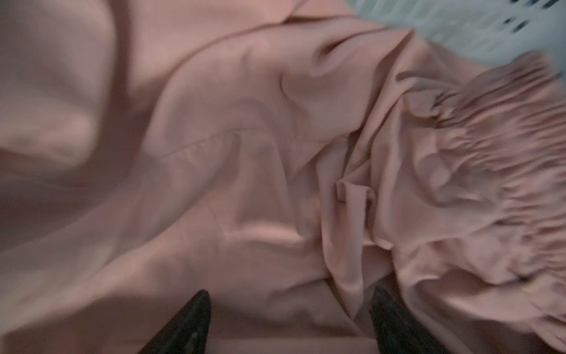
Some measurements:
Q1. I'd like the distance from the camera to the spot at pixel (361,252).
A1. Depth: 4.3 inches.

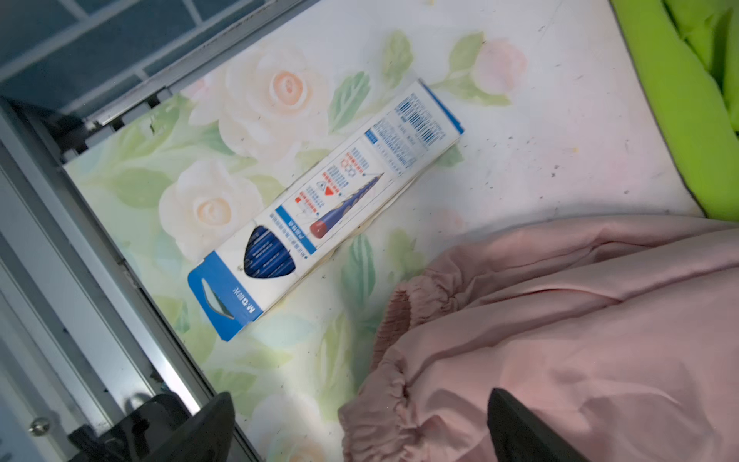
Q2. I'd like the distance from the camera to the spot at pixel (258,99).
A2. Depth: 7.2 inches.

